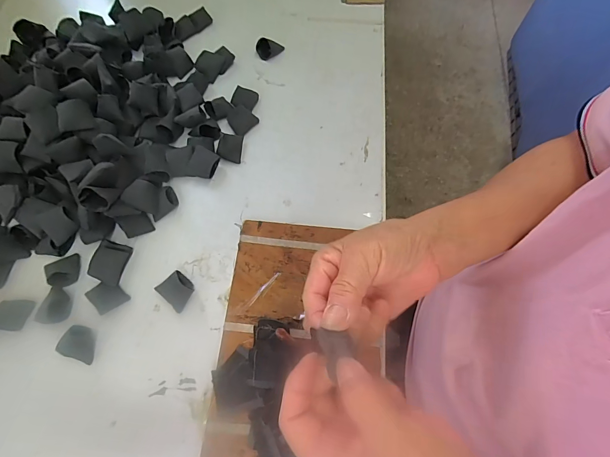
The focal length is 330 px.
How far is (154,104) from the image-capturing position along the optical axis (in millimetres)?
466

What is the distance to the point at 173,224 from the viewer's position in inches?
17.41

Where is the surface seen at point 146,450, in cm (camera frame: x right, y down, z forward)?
(-16.7, 23.3, 34.1)

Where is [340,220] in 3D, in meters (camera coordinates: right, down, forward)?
(0.046, -0.010, 0.435)

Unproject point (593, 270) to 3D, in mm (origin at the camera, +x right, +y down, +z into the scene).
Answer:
(180, 26, 211)

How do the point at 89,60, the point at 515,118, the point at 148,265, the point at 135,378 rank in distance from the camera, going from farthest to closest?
1. the point at 515,118
2. the point at 89,60
3. the point at 148,265
4. the point at 135,378

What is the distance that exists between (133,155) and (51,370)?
272 mm

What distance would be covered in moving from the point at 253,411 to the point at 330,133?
1.247 ft

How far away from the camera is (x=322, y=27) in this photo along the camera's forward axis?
0.594m

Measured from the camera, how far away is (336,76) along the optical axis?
0.545 meters

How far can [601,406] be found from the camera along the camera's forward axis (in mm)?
189

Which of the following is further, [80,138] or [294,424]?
[80,138]

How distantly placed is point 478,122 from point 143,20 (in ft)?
4.479

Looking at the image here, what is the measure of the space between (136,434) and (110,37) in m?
0.541

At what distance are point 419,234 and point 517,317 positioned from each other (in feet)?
0.375

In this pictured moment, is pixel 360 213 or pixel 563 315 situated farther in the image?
pixel 360 213

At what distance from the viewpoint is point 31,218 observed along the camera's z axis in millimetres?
400

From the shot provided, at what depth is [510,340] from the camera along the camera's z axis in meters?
0.259

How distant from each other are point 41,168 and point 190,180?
0.187 m

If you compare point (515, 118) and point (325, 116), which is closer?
point (325, 116)

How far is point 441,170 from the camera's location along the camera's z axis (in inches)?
54.14

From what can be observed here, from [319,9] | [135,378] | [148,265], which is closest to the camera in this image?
[135,378]

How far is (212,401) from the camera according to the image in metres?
0.348
